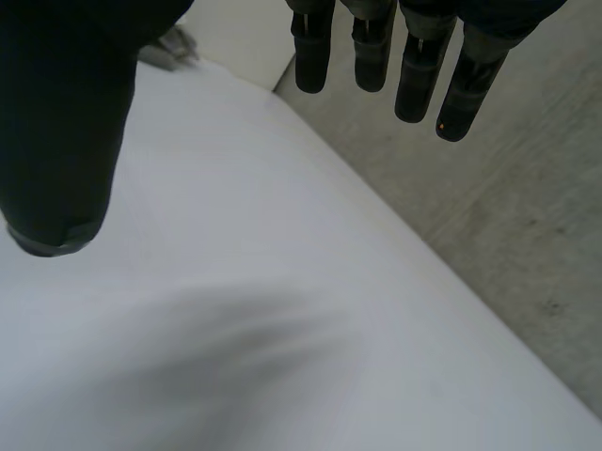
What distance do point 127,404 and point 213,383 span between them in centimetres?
5.1

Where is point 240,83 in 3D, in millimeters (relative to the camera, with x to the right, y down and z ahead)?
(-131, -318, 843)

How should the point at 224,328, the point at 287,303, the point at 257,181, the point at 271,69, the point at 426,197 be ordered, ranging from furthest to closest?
the point at 271,69
the point at 426,197
the point at 257,181
the point at 287,303
the point at 224,328

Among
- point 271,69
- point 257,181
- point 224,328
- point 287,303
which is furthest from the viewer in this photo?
point 271,69

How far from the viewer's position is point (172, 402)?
200 millimetres

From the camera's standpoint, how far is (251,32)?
0.827 metres

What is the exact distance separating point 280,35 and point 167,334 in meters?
0.824

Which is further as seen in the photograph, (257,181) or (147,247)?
(257,181)

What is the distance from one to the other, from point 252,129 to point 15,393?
521mm

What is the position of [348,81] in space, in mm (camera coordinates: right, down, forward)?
(116, -321, 841)

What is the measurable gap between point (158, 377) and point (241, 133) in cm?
43.2

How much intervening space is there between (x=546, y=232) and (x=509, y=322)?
16.1cm

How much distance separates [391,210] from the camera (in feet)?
2.449

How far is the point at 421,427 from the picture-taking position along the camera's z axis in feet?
0.976

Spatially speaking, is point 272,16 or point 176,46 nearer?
point 176,46

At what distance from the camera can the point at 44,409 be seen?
0.167 m

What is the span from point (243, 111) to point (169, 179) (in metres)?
0.357

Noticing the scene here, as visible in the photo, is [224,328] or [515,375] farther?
[515,375]

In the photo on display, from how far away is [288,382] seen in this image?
0.255m

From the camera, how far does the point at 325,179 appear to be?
0.644 meters

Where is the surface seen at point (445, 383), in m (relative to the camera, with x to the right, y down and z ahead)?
(0.147, 0.161, 0.365)

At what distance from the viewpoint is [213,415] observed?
8.17 inches

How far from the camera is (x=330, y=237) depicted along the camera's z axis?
47.2 centimetres
